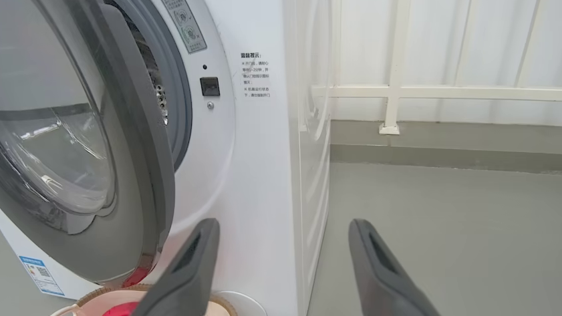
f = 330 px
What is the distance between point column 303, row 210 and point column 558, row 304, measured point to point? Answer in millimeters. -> ~541 mm.
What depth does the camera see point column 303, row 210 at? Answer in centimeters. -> ~46.3 cm.
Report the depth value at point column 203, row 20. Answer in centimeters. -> ~34.5 cm.
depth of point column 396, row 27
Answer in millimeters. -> ~992 mm.
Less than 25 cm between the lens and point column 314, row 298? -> Nope.
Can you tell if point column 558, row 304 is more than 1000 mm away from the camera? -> Nope.
